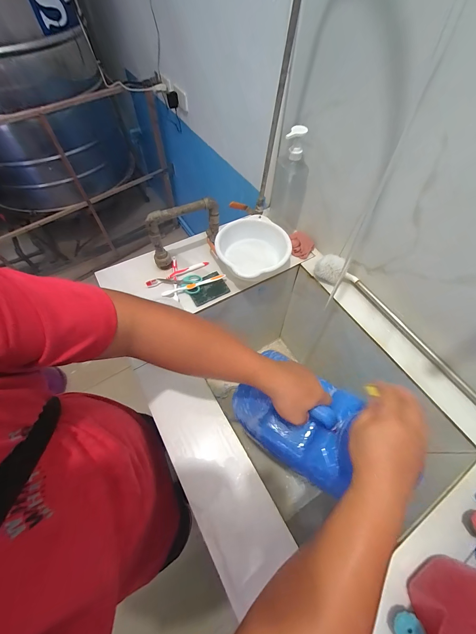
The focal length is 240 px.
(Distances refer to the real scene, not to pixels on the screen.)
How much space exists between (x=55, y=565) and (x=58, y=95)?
1.754 metres

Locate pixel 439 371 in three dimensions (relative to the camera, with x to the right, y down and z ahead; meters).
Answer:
(0.454, 0.123, 0.548)

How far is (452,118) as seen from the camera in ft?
1.209

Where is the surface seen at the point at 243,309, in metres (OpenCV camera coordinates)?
(0.016, -0.025, 0.770)

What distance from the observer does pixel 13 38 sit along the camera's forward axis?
1.071 meters

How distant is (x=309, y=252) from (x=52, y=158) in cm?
148.1

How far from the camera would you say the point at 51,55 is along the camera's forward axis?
1.144 meters

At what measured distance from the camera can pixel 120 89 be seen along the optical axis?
1.213 metres

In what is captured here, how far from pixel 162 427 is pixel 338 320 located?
0.518 metres

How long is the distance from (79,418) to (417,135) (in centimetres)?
69.7

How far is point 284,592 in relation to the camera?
0.815 feet

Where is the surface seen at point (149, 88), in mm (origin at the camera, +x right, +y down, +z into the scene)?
(-435, -1123, 1193)

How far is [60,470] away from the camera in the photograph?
28.0 cm

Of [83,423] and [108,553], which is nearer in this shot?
[108,553]

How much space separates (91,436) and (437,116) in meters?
0.702

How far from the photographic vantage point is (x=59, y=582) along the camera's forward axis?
20.8 centimetres

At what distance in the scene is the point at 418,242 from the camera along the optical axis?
50.4 centimetres

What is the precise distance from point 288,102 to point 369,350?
25.82 inches

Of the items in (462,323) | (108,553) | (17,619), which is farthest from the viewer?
(462,323)

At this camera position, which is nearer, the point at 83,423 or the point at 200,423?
the point at 83,423

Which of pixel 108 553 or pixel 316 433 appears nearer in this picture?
pixel 108 553

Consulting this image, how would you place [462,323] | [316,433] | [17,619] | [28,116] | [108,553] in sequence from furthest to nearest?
[28,116] > [462,323] > [316,433] > [108,553] > [17,619]

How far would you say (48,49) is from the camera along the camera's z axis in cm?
110.8
